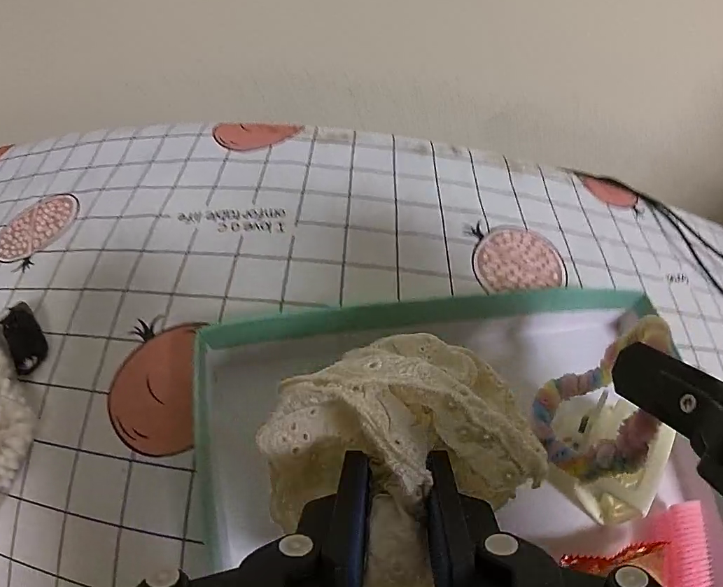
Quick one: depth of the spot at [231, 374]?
That's 18.0 cm.

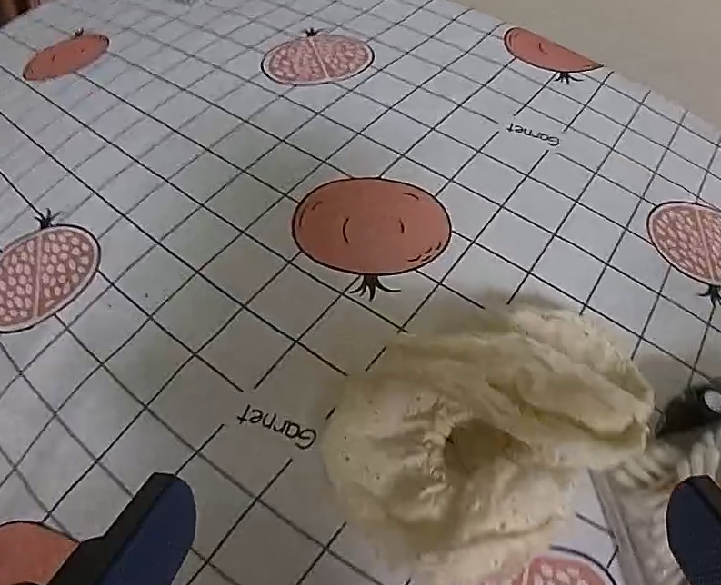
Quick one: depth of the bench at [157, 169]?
That's 28.2 cm.

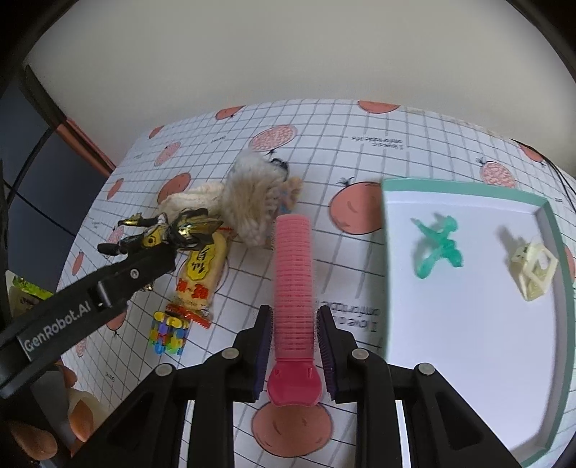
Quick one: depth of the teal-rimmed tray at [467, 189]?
That's 16.1 cm.

